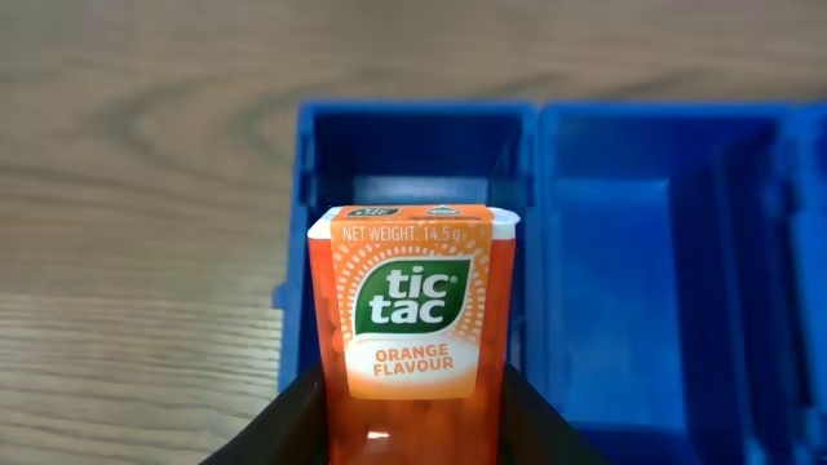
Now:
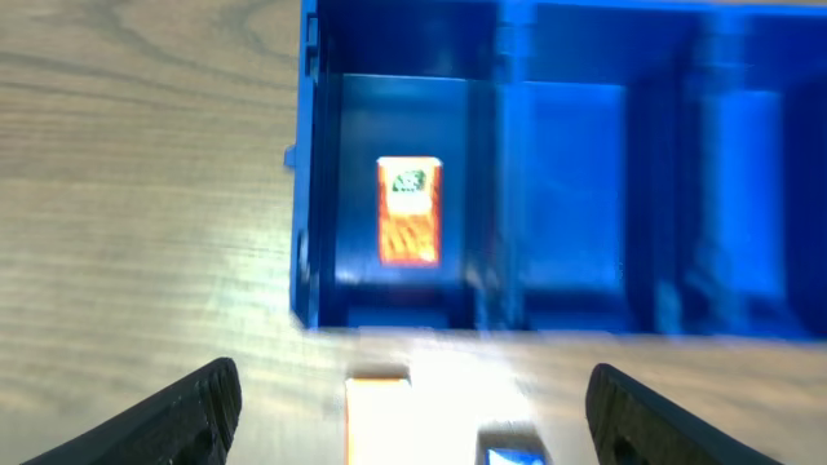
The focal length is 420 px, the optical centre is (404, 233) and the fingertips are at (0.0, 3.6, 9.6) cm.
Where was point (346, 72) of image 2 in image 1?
[355, 177]
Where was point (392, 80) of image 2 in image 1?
[404, 186]
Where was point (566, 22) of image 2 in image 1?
[595, 128]
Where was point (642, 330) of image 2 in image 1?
out of view
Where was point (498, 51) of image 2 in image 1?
[521, 164]
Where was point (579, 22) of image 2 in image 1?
[607, 128]
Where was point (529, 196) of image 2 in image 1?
[568, 317]
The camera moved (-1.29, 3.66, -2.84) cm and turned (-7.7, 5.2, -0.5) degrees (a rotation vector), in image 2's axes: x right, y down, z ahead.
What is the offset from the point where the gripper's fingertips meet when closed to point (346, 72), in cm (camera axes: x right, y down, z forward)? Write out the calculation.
Match in image 1: (355, 177)
Lens distortion: small
Without the rotation = (355, 177) rotated by (7.7, -5.2, 0.5) degrees = (315, 116)
Parallax in y = 116 - 72 = 44 px
Pixels from centre = 116 - 233 = -117 px
Depth = (focal length * move down - pixels from centre * move ahead) / parallax = (420 * 3.66 - (-117) * (-2.84)) / 44 = (1537.2 - 332.28) / 44 = 1204.92 / 44 = 27.4 cm
Right of the camera = (x - centre x) * depth / focal length = (346 - 404) * 27.4 / 420 = -3.8 cm
Down from the camera = (y - centre y) * depth / focal length = (72 - 233) * 27.4 / 420 = -10.5 cm
From the fingertips = (right, down, depth) - fingertips = (-3.8, -10.5, 27.4) - (0.0, 3.6, 9.6) = (-3.8, -14.1, 17.8) cm
Between the fingers? no
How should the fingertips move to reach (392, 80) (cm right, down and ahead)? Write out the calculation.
Match in image 1: (404, 186)
Lens distortion: small
Without the rotation = (404, 186) rotated by (7.7, -5.2, 0.5) degrees = (366, 127)
Parallax in y = 127 - 80 = 47 px
Pixels from centre = 127 - 233 = -106 px
Depth = (focal length * move down - pixels from centre * move ahead) / parallax = (420 * 3.66 - (-106) * (-2.84)) / 47 = (1537.2 - 301.04) / 47 = 1236.16 / 47 = 26.3 cm
Right of the camera = (x - centre x) * depth / focal length = (392 - 404) * 26.3 / 420 = -0.8 cm
Down from the camera = (y - centre y) * depth / focal length = (80 - 233) * 26.3 / 420 = -9.6 cm
From the fingertips = (right, down, depth) - fingertips = (-0.8, -9.6, 26.3) - (0.0, 3.6, 9.6) = (-0.8, -13.2, 16.7) cm
Between the fingers? no
